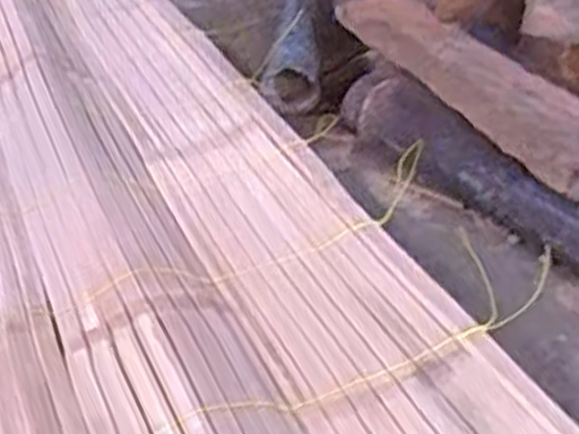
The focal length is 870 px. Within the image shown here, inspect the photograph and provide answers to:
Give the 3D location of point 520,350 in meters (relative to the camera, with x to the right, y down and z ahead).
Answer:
(0.212, 0.123, 0.811)

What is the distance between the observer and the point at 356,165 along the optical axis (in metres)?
1.050

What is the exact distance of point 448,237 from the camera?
0.971 meters

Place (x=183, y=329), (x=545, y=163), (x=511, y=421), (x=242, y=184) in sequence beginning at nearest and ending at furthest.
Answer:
(x=511, y=421) → (x=183, y=329) → (x=545, y=163) → (x=242, y=184)

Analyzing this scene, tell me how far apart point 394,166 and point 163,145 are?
284 millimetres

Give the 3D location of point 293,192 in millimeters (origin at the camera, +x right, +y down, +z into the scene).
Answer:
(4, -28, 1019)

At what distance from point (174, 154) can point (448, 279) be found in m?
0.360

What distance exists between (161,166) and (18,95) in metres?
0.256

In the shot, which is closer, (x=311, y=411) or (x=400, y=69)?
(x=311, y=411)

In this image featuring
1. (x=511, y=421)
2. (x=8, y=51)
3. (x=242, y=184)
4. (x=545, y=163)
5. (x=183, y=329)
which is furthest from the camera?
(x=8, y=51)

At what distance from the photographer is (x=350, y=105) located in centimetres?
107.8

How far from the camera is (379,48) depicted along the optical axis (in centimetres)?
109.5

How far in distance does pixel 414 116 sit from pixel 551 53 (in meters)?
0.247

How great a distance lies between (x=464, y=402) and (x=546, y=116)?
0.358m

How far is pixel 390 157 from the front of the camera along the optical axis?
1.024 metres

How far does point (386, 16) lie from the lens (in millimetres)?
1112

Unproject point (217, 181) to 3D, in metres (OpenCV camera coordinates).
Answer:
(-0.086, -0.042, 1.035)

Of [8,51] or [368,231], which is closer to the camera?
[368,231]

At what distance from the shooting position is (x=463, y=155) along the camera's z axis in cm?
96.2

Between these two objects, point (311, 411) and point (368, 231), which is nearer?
point (311, 411)

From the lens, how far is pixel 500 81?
993mm

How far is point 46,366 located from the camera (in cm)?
73.2

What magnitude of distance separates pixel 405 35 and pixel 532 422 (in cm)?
54.9
